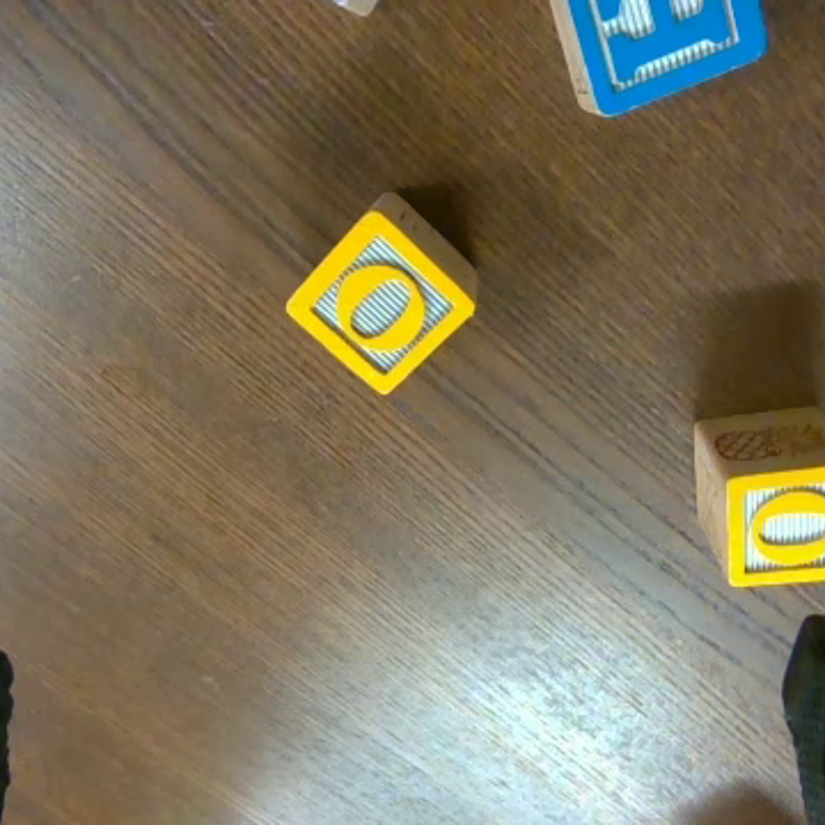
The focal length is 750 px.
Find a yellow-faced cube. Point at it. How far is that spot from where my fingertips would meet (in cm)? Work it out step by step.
Where the fingertips would meet: pixel (366, 677), depth: about 9.5 cm
Yellow-faced cube: pixel (381, 301), depth: about 15.9 cm
Ahead = object depth - fingertip depth = 15.9 - 9.5 = 6.4 cm
Right of the fingertips: about 0.3 cm
Down from the fingertips: about -5.8 cm
Distance = sqrt(ahead^2 + right^2 + down^2) = sqrt(6.4^2 + 0.3^2 + (-5.8)^2) = 8.6 cm
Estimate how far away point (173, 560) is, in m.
0.234
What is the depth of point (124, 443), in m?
0.219
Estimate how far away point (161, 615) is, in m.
0.244
